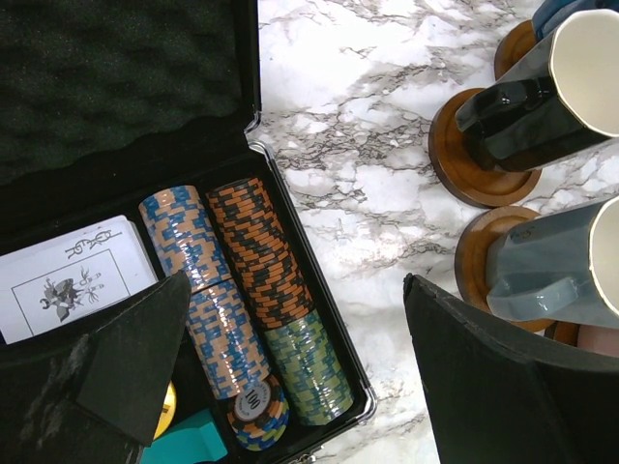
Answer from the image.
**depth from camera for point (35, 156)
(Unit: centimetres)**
21.5 cm

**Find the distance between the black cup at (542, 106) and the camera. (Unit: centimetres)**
23.3 cm

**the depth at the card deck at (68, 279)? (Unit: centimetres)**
23.5 cm

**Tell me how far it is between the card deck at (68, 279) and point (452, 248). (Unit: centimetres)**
28.7 cm

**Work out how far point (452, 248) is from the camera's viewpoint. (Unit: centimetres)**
32.3 cm

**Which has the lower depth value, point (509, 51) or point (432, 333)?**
point (432, 333)

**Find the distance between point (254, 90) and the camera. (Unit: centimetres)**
22.8 cm

